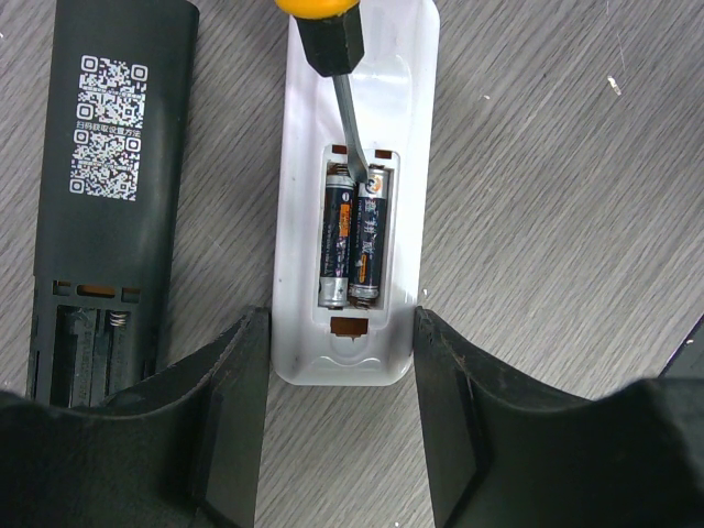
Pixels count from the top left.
Q: What's the z-distance of the spot at pixel x=611, y=281 from the camera?
A: ~175 mm
Q: Check: the spot at pixel x=80, y=47 nearer than 80 mm to camera? Write 1 for yes and 0 for no.
A: 0
Q: Camera distance of the spot at pixel x=501, y=512?
A: ~57 mm
Q: camera distance: the spot at pixel x=386, y=289 less than the spot at pixel x=547, y=187? Write 1 for yes and 0 for no.
A: 1
Q: i need the depth for the spot at pixel x=493, y=153
A: ~163 mm
Q: How far off is the spot at pixel x=178, y=62 from whoever took this picture?
A: ~132 mm
